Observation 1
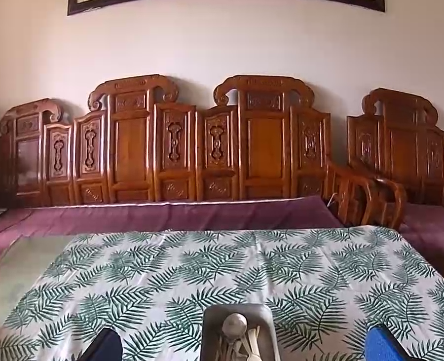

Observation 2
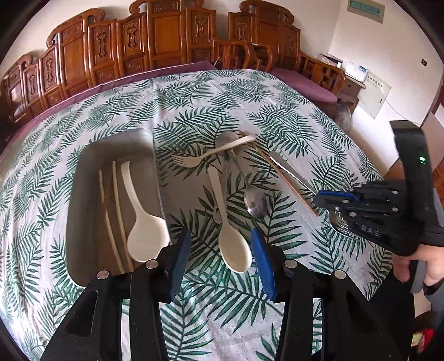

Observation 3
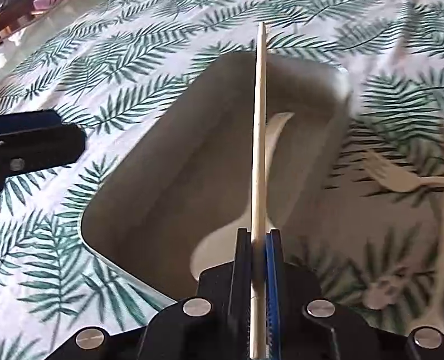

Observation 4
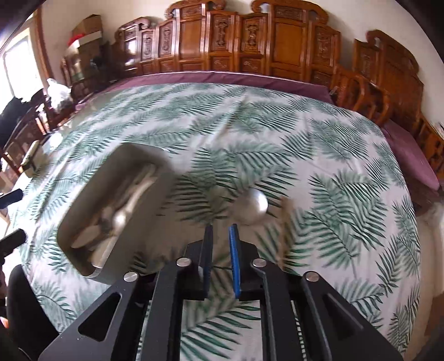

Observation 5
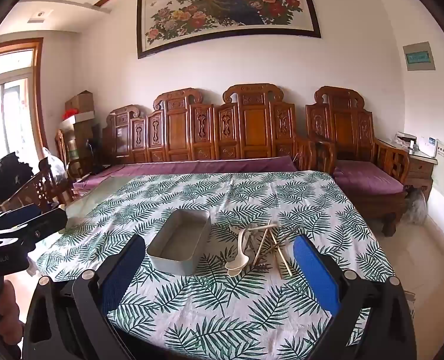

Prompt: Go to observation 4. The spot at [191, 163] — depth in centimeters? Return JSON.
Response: {"result_cm": 29.3}

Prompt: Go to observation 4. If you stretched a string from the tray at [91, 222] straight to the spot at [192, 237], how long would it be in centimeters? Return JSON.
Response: {"result_cm": 18.0}

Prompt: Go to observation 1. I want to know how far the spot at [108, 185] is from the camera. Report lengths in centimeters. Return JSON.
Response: {"result_cm": 158.9}

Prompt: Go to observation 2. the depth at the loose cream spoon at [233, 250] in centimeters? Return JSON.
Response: {"result_cm": 17.7}

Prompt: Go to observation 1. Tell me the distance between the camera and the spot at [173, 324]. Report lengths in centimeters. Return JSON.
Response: {"result_cm": 53.6}

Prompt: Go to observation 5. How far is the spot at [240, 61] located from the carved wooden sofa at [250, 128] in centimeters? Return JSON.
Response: {"result_cm": 63.6}

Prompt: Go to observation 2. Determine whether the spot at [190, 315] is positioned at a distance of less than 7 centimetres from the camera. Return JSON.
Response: {"result": false}

